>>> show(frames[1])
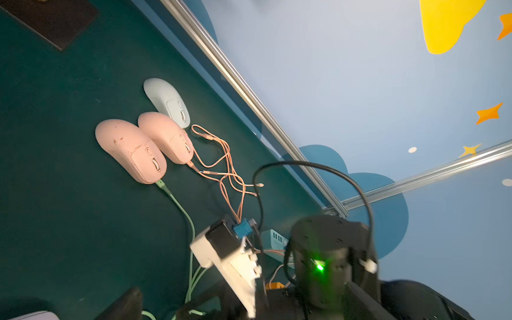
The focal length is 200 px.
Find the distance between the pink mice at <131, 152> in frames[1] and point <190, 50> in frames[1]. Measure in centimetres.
36.4 cm
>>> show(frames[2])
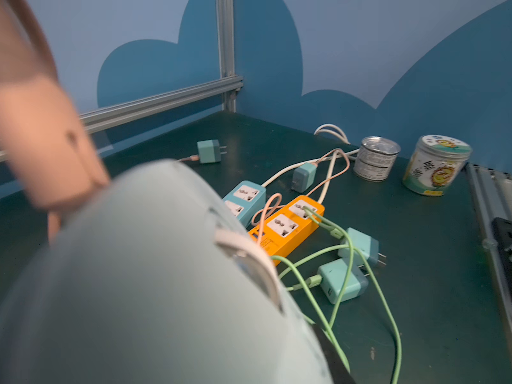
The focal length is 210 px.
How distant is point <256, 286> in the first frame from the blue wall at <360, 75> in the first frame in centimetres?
61.7 cm
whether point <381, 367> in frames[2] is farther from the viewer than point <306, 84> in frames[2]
Nope
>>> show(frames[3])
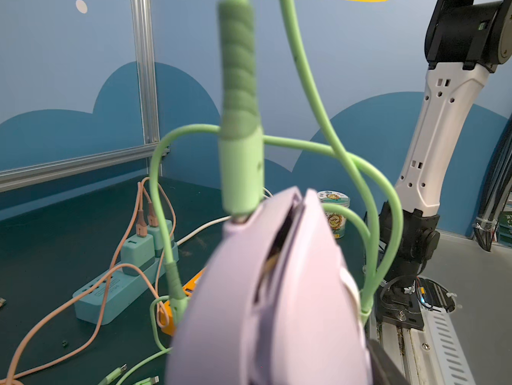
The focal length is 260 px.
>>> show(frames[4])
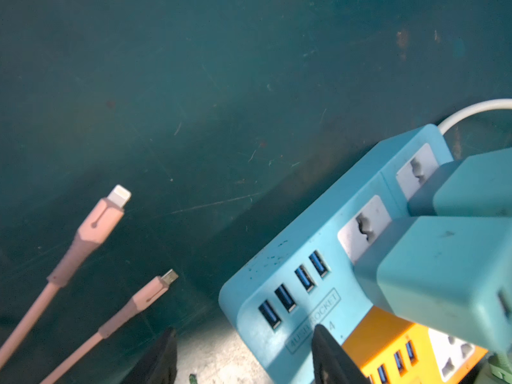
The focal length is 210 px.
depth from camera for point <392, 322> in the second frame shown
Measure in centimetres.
22.1 cm
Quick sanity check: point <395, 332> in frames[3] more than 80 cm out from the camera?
Nope
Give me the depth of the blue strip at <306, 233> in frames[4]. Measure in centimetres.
10.5 cm
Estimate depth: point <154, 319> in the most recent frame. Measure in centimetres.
9.6 cm
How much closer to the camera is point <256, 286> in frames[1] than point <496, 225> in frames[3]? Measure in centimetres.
34.6 cm
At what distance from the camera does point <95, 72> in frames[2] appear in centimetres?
44.9 cm
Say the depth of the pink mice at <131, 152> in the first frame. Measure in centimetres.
26.5 cm
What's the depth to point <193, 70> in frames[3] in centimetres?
76.9 cm
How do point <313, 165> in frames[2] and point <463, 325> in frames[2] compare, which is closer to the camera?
Point <463, 325> in frames[2]
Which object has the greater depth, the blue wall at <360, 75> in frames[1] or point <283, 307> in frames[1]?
The blue wall at <360, 75> in frames[1]
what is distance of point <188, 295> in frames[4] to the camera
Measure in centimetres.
10.3 cm
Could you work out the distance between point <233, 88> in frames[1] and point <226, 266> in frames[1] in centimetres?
49.2 cm
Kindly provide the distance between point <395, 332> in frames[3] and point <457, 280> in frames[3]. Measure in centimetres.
22.5 cm
